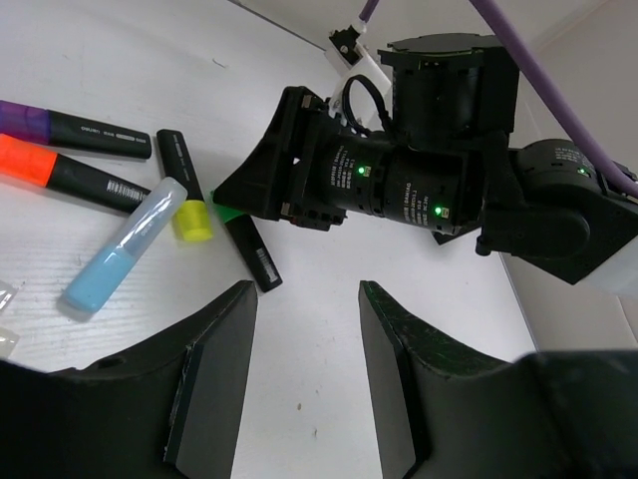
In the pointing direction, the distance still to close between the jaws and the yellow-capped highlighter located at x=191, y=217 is 13.8 cm.
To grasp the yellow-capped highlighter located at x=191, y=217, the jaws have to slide left.
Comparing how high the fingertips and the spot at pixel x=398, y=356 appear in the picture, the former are higher.
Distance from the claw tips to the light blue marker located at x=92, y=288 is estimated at 17.2 cm.
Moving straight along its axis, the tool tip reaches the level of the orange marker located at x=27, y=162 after 12.0 cm.
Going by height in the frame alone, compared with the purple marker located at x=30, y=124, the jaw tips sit lower.
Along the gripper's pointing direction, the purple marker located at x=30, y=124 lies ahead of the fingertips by 14.8 cm.
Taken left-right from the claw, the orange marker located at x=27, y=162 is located 18.6 cm to the left.
